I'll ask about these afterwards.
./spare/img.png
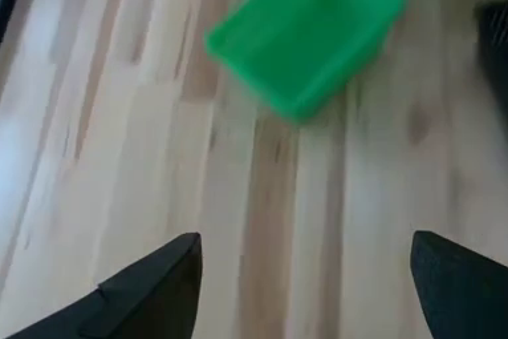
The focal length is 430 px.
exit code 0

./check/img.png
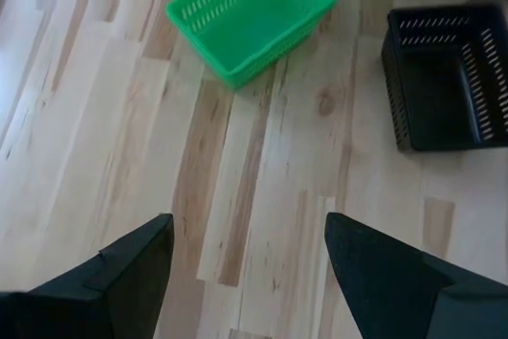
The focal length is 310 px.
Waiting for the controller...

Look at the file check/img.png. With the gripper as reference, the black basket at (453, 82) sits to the right.
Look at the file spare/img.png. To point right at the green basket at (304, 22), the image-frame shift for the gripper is up.
